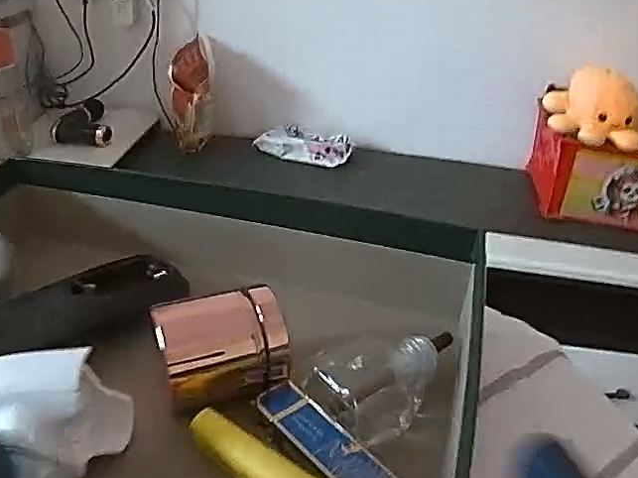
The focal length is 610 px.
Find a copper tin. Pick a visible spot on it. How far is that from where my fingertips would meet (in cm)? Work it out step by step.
Where the fingertips would meet: pixel (272, 441), depth ≈ 12.9 cm
Copper tin: pixel (226, 346), depth ≈ 24.3 cm
Ahead = object depth − fingertip depth = 24.3 − 12.9 = 11.4 cm
Right of the fingertips ≈ -1.7 cm
Down from the fingertips ≈ -0.7 cm
Straight-line distance = √(ahead² + right² + down²) = √(11.4² + (-1.7)² + (-0.7)²) = 11.5 cm
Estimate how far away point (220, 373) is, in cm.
24.4
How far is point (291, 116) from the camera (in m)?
1.253
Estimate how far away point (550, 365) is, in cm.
28.3
